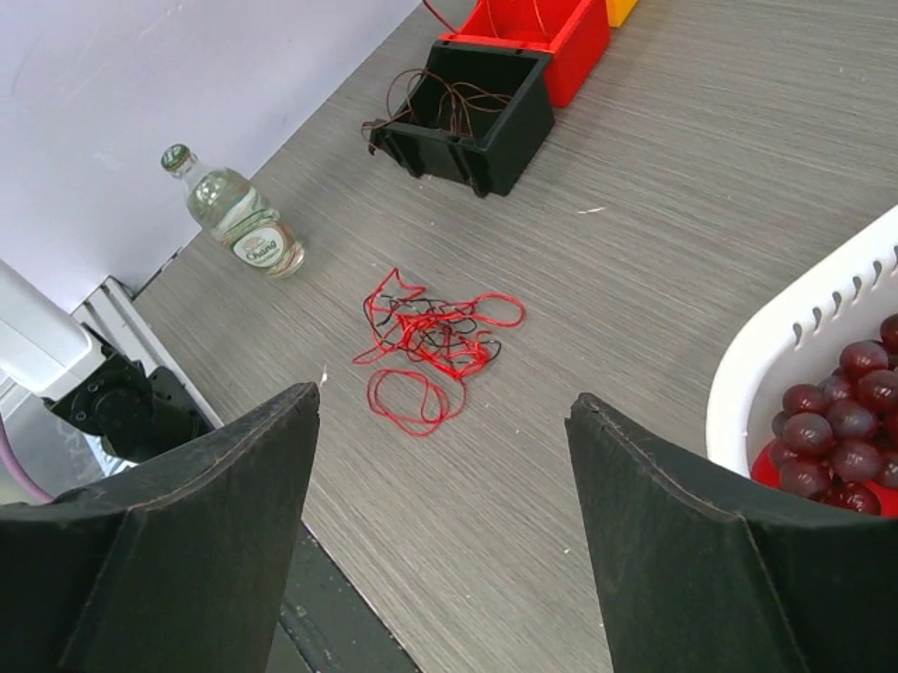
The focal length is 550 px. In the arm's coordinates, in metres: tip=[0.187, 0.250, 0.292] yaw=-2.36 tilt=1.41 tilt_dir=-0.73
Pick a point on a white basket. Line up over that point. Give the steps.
White basket: pixel (790, 344)
Spot straight below the gripper: (595, 554)
Gap right in the picture ≈ 0.119 m
Gap up in the picture ≈ 0.066 m
Picture right, in the arm's axes = (cos(yaw), sin(yaw)) = (cos(-2.36), sin(-2.36)) = (-0.710, -0.704)
Picture up, in the arm's axes = (-sin(yaw), cos(yaw)) = (0.704, -0.710)
Move = gap right × picture right + gap up × picture up = 0.119 × (-0.710, -0.704) + 0.066 × (0.704, -0.710) = (-0.038, -0.131) m
Target = tip + move = (0.187, 0.250) + (-0.038, -0.131) = (0.149, 0.119) m
Distance to move = √((-0.038)² + (-0.131)²) = 0.136 m
Lined up to begin with (within 0.02 m)? 0.136 ≥ 0.02, so no
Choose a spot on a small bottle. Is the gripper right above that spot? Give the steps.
Small bottle: pixel (226, 204)
Spot straight below the gripper: (595, 554)
Gap right in the picture ≈ -0.284 m
Gap up in the picture ≈ 0.306 m
Picture right, in the arm's axes = (cos(yaw), sin(yaw)) = (cos(-2.36), sin(-2.36)) = (-0.710, -0.704)
Picture up, in the arm's axes = (-sin(yaw), cos(yaw)) = (0.704, -0.710)
Move = gap right × picture right + gap up × picture up = -0.284 × (-0.710, -0.704) + 0.306 × (0.704, -0.710) = (0.417, -0.017) m
Target = tip + move = (0.187, 0.250) + (0.417, -0.017) = (0.604, 0.233) m
Distance to move = √(0.417² + (-0.017)²) = 0.417 m
Lined up (within 0.02 m)? 0.417 ≥ 0.02, so no
